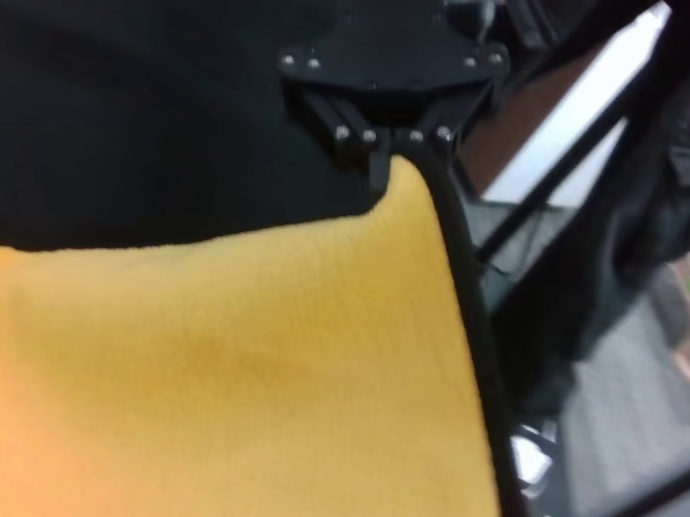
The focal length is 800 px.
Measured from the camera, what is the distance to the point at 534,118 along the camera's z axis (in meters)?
1.74

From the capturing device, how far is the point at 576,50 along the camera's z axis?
1019 millimetres

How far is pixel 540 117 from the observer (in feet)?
5.66

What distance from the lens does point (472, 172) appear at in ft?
6.31

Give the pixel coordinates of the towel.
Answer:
[195, 410]
